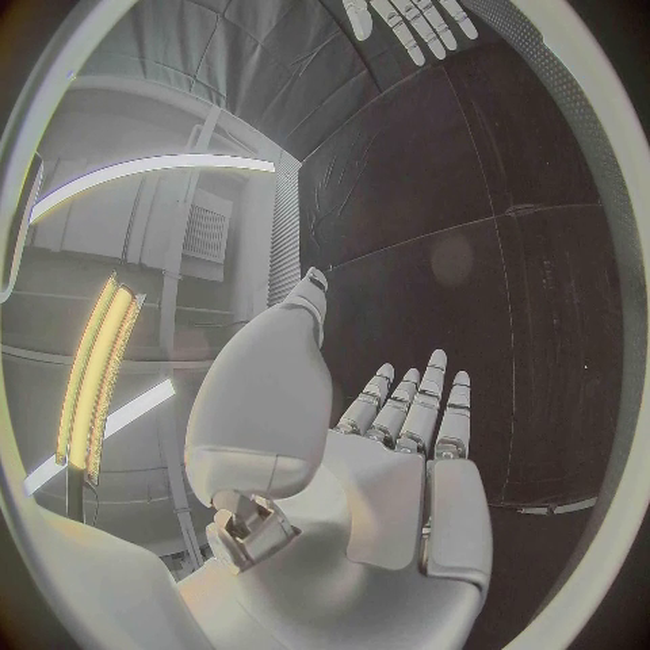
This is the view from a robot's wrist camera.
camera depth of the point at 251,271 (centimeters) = 182
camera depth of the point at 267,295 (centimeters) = 178
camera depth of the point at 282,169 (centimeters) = 164
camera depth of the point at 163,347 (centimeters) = 125
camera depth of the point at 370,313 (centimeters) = 78
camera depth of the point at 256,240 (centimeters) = 185
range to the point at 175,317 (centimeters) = 132
